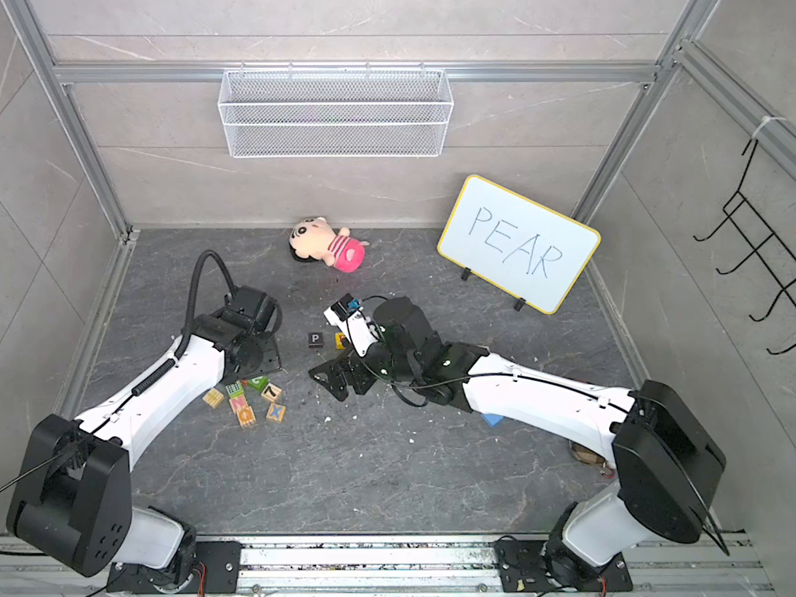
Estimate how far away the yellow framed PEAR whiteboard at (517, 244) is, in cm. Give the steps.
Actual size: about 20.4 cm
Endpoints: (496, 286), (538, 203)
Size in the image = sqrt((538 - 496)^2 + (286 - 203)^2) = 93 px
Focal length: about 480 px
Distance = focal length * actual size / size in the image = 480 * 20.4 / 93 = 105.3 cm
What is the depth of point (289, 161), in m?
1.114
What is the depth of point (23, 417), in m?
0.891
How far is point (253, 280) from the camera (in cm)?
114.0
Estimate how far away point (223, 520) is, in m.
0.799
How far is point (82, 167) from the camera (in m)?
1.084
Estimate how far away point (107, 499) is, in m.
0.421
